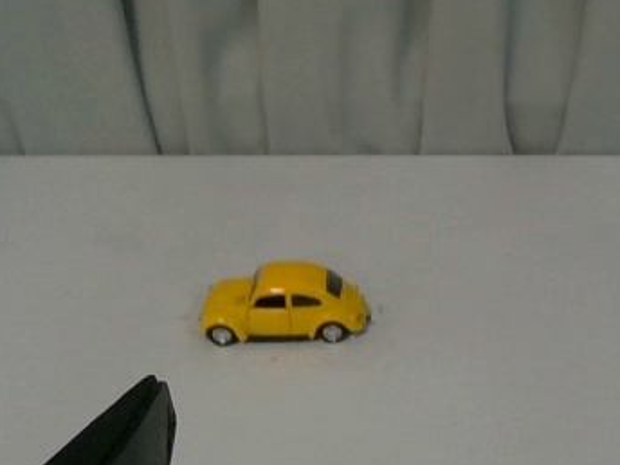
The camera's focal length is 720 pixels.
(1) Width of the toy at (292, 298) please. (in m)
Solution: 0.049
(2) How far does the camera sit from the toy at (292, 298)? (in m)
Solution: 0.458
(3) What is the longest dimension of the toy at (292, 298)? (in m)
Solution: 0.103
